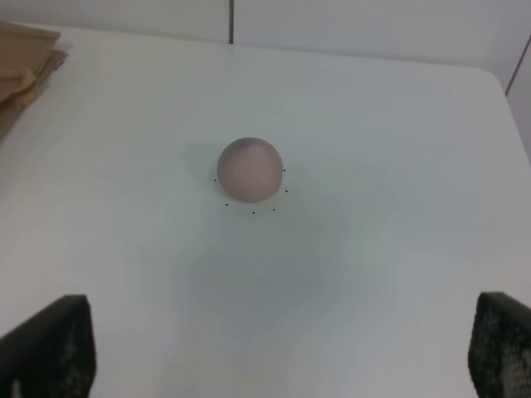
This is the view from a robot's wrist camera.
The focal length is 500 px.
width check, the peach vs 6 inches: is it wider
No
